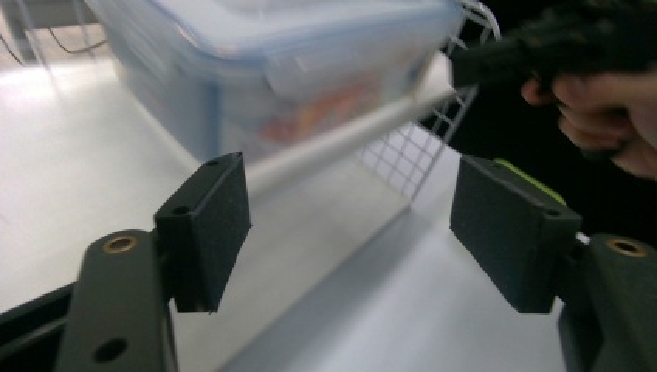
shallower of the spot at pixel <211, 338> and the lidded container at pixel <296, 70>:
the lidded container at pixel <296, 70>
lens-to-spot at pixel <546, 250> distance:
7.6 centimeters
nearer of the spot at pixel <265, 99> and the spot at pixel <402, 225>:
the spot at pixel <265, 99>
